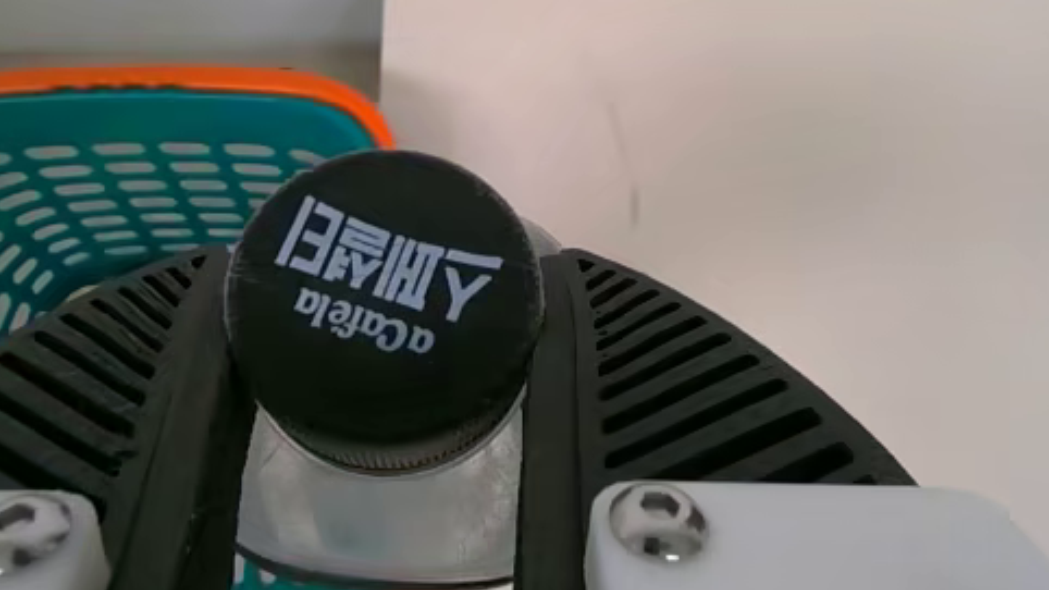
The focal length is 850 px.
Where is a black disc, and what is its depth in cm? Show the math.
Pixel: (381, 295)
Edge pixels: (384, 151), (384, 469)
Size in the image = 469 - 151 = 318 px
Physical size: about 4.1 cm
Depth = focal length * physical size / size in the image = 850 * 4.1 / 318 = 11.0 cm
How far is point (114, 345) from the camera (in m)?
0.101
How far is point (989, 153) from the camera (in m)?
0.426
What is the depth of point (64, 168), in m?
0.448
